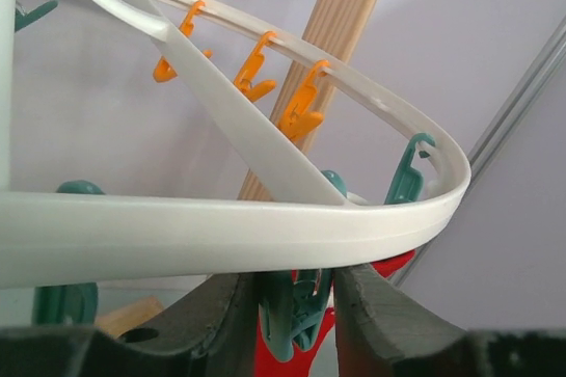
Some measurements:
Are my finger tips less than 4.1 centimetres off from the dangling teal plastic clothespin at 292,297? Yes
